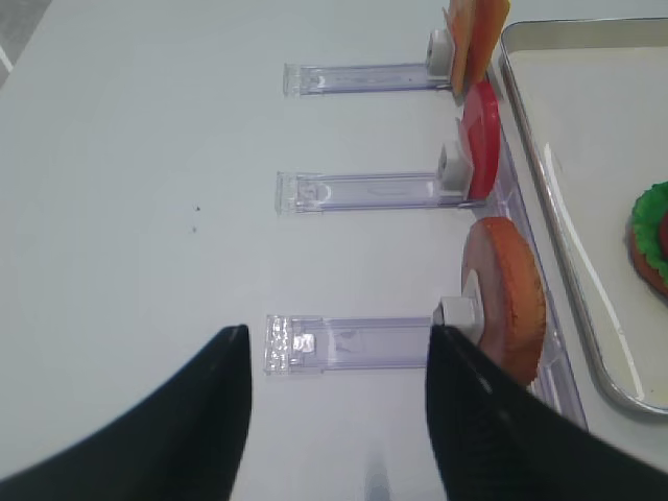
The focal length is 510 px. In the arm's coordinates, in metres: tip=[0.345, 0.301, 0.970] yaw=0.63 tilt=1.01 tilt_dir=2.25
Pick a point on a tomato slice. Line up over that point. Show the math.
Tomato slice: pixel (480, 141)
Where the gripper would land: (362, 491)
Error right in the image ≈ 0.088 m
Error up in the image ≈ 0.198 m
Image right, in the arm's axes = (cos(yaw), sin(yaw)) = (cos(0.63), sin(0.63)) = (0.808, 0.589)
Image up, in the arm's axes = (-sin(yaw), cos(yaw)) = (-0.589, 0.808)
Move = error right × image right + error up × image up = 0.088 × (0.808, 0.589) + 0.198 × (-0.589, 0.808) = (-0.046, 0.212) m
New position = tip + move = (0.345, 0.301) + (-0.046, 0.212) = (0.299, 0.513) m
Length of the move = √((-0.046)² + 0.212²) = 0.217 m
Lined up already (within 0.02 m)? 0.217 ≥ 0.02, so no
